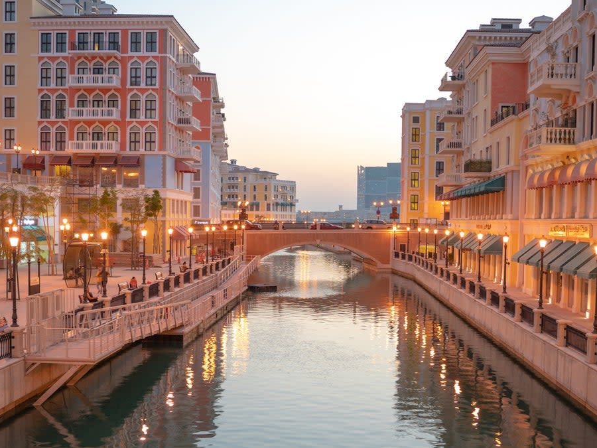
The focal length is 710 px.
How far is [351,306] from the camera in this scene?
49.8m

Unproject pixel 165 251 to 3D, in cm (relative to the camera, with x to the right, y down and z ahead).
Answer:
(-1293, 271, 6918)

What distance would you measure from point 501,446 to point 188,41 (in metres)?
62.8

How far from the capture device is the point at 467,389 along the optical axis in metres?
26.0

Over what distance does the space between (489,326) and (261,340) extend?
11.5 metres

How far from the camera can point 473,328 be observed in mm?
38386

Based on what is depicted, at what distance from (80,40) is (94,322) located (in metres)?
47.8

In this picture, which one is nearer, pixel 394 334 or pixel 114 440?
pixel 114 440

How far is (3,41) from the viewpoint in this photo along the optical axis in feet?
221

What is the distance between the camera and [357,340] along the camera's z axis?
36338 millimetres

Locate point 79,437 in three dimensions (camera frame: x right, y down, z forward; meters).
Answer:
(-6.24, 6.09, 20.39)

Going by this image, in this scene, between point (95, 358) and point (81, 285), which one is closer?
point (95, 358)

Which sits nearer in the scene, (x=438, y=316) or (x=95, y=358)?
(x=95, y=358)

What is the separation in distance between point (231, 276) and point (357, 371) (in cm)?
2990

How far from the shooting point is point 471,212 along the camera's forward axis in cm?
5911

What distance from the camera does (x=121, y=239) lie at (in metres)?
68.8

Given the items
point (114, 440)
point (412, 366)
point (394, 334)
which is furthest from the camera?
point (394, 334)

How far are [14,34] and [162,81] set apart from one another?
14.6 metres

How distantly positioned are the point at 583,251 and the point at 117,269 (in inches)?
1507

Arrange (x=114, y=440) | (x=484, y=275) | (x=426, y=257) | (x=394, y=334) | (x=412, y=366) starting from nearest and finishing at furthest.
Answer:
(x=114, y=440) → (x=412, y=366) → (x=394, y=334) → (x=484, y=275) → (x=426, y=257)

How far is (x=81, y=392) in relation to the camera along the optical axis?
24.8m

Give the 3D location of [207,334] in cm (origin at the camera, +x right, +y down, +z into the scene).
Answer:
(-487, 593, 3799)

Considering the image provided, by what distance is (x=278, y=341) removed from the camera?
35977 mm
